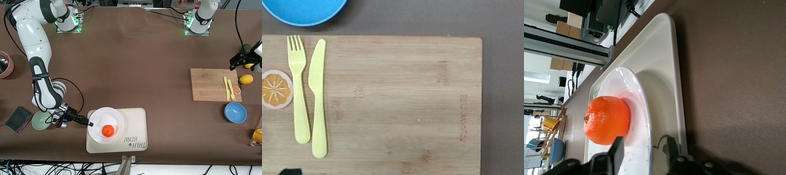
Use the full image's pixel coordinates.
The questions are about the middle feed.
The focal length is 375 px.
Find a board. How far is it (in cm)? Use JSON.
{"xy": [369, 115], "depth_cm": 54.9}
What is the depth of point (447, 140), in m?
0.550
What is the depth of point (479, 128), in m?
0.551
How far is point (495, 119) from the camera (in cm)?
56.0
